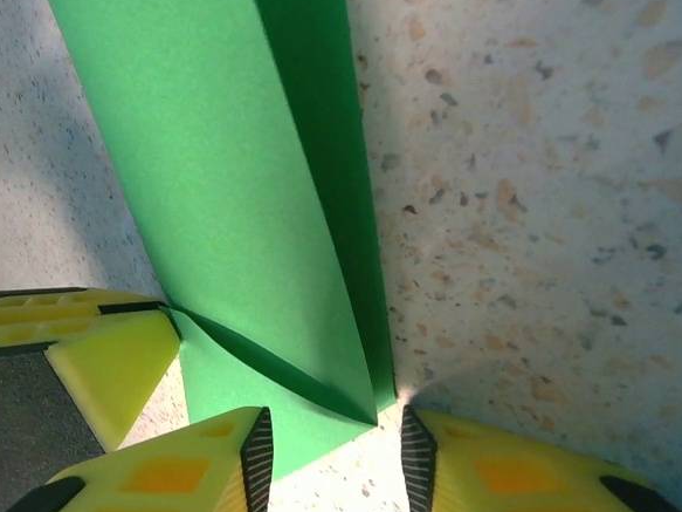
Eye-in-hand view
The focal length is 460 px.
What's the distance from my viewpoint to the surface at column 432, row 379?
Answer: About 85 millimeters.
which of the surface at column 80, row 19 and the surface at column 287, row 263 does the camera see from farther away
Answer: The surface at column 80, row 19.
Please verify whether the lens is less than 90 millimeters from the surface at column 329, row 500. Reply YES or NO.
Answer: NO.
How much distance separates the camera from the surface at column 5, row 446?
Answer: About 111 millimeters.
Guess how far the surface at column 206, row 408 is from the lens.
Answer: About 156 millimeters.
Tell me the distance from the camera to the surface at column 474, row 158.
Answer: About 64 millimeters.
How far are the surface at column 329, row 500 and the surface at column 287, row 263 from each other?
Answer: About 79 millimeters.
